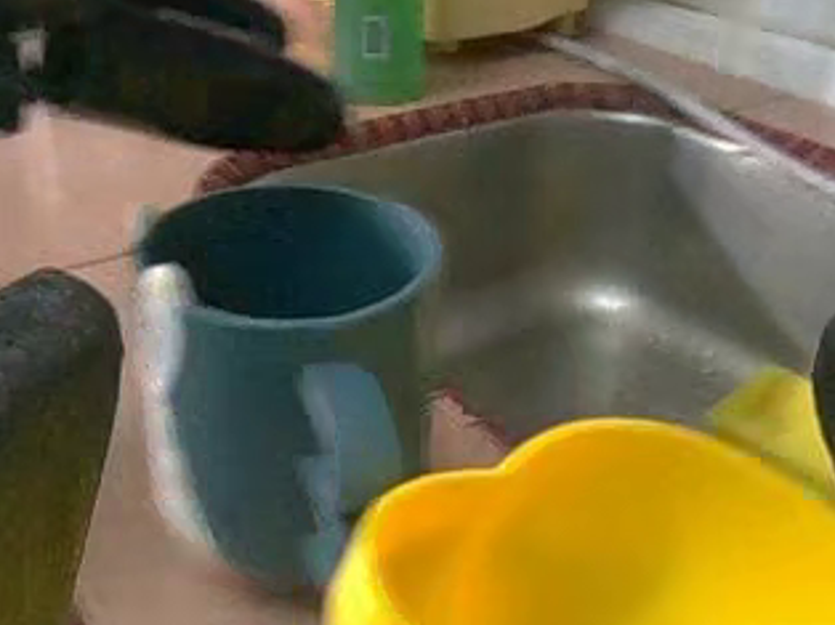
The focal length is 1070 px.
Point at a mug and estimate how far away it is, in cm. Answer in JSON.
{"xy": [315, 333], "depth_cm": 24.4}
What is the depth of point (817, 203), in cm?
60.1
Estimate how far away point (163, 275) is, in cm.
25.6
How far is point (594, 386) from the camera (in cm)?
68.2
